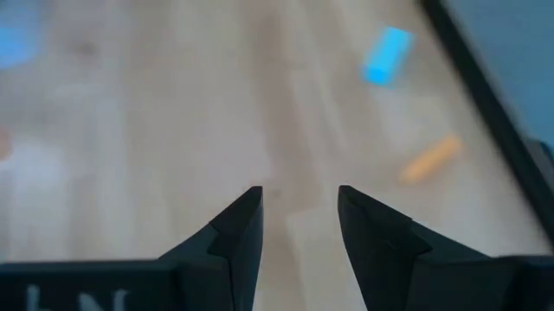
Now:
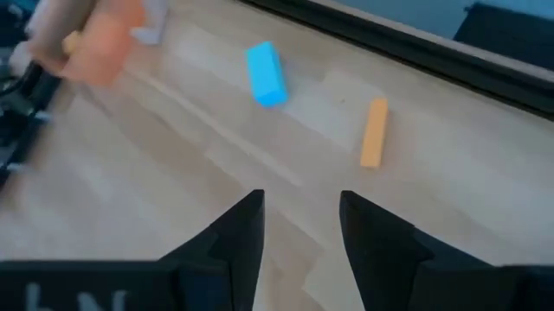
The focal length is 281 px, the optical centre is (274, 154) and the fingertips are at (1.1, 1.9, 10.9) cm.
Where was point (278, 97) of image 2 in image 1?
[379, 78]
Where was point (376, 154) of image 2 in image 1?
[420, 175]
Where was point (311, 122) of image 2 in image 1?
[387, 116]
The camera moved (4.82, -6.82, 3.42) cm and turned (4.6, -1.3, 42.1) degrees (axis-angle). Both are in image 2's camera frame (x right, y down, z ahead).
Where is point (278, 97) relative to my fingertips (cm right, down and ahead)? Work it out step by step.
Same point in image 1: (379, 78)
Lens distortion: small
Without the rotation = (379, 78) rotated by (-4.6, 1.3, -42.1) degrees = (314, 48)
Disparity in y = 48 - 97 = -49 px
Pixels from centre = 48 - 154 = -106 px
Depth = (focal length · move down - pixels from centre · move ahead) / disparity = (281 · (-6.82) - (-106) · 3.42) / (-49) = (-1916.42 - (-362.52)) / (-49) = -1553.9 / (-49) = 31.7 cm
Right of the camera = (x - centre x) · depth / focal length = (278 - 274) · 31.7 / 281 = 0.5 cm
Down from the camera = (y - centre y) · depth / focal length = (97 - 154) · 31.7 / 281 = -6.4 cm
Offset = (right, down, depth) - fingertips = (0.5, -6.4, 31.7) - (1.1, 1.9, 10.9) = (-0.6, -8.3, 20.8) cm
Between the fingers? no
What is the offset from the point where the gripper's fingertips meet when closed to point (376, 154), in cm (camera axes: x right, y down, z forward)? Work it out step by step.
Same point in image 1: (420, 175)
Lens distortion: small
Without the rotation = (420, 175) rotated by (-4.6, 1.3, -42.1) degrees = (411, 90)
Disparity in y = 90 - 154 = -64 px
Pixels from centre = 90 - 154 = -64 px
Depth = (focal length · move down - pixels from centre · move ahead) / disparity = (281 · (-6.82) - (-64) · 3.42) / (-64) = (-1916.42 - (-218.88)) / (-64) = -1697.54 / (-64) = 26.5 cm
Right of the camera = (x - centre x) · depth / focal length = (376 - 274) · 26.5 / 281 = 9.6 cm
Down from the camera = (y - centre y) · depth / focal length = (154 - 154) · 26.5 / 281 = 0.0 cm
Offset = (right, down, depth) - fingertips = (9.6, 0.0, 26.5) - (1.1, 1.9, 10.9) = (8.5, -1.9, 15.6) cm
Between the fingers? no
